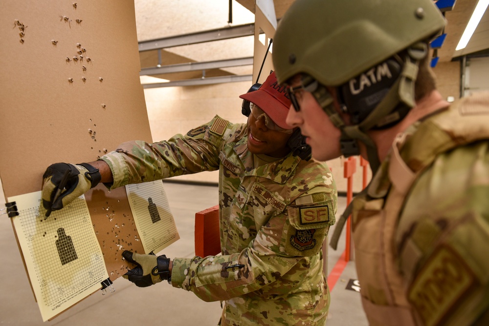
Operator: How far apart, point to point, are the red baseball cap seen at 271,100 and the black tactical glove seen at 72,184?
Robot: 0.502 metres
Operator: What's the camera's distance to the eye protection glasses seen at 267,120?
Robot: 0.974 metres
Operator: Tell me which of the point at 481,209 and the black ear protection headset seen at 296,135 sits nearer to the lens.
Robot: The point at 481,209
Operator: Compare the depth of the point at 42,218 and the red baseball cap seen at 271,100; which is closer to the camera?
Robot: The point at 42,218
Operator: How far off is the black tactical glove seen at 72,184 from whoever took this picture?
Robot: 0.847 metres
